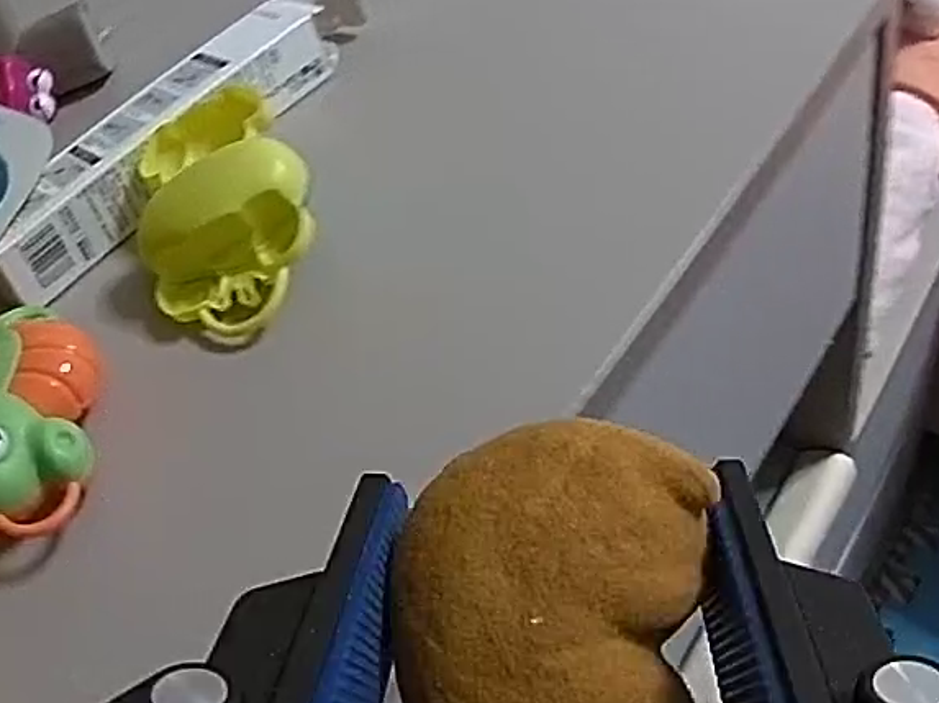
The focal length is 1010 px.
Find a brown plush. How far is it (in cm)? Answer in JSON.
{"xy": [553, 553], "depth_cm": 9.7}
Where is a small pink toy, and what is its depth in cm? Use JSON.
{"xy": [35, 81], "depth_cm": 34.5}
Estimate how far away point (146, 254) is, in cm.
27.5
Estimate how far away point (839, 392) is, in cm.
52.9
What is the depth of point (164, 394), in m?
0.256
